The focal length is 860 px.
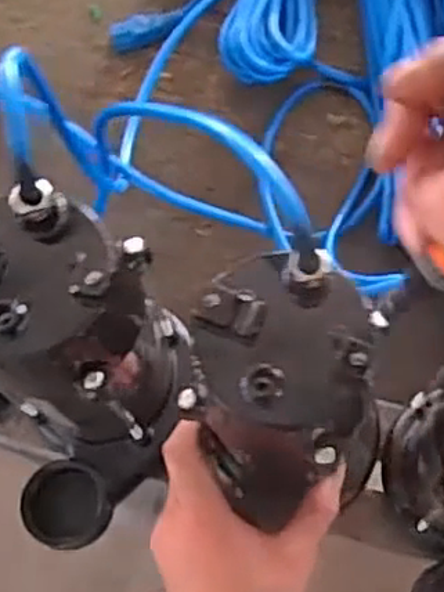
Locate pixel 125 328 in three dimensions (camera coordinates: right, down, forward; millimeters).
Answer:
(-49, 16, 454)

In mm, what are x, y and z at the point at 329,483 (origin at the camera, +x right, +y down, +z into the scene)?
(63, 107, 492)

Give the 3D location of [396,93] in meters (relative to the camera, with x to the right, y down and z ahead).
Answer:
(0.053, -0.062, 0.253)

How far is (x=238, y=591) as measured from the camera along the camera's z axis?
46.2 cm

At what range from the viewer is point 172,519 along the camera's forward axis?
1.570ft

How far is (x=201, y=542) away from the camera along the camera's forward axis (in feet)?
1.53

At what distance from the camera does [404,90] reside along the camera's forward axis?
9.93 inches

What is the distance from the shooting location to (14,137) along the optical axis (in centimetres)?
38.0

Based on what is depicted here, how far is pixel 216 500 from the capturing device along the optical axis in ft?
1.56

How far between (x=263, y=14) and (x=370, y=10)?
89 mm

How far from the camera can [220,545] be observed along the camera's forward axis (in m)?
0.47

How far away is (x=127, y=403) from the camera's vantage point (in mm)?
559

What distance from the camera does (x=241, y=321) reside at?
0.39 m
